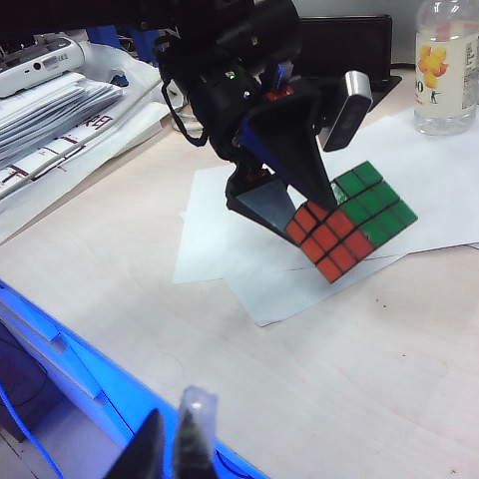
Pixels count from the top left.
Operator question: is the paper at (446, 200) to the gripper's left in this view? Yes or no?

No

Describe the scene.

A black robot arm with a gripper holds a red and green puzzle cube over a light wooden table with white sheets of paper on it. A clear bottle with a flower on its label stands at the back right, and more papers and a white device are at the left. A blue edge runs along the lower left, with a blurry gripper part at the bottom.

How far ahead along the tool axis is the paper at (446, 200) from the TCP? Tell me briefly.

Approximately 340 mm.

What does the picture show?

A black robot arm is gripping a puzzle cube above a table with paper on it.

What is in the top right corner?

It is a clear bottle with a label showing an orange-yellow flower.

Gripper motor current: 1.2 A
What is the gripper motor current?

The gripper motor current is 1.2 A.

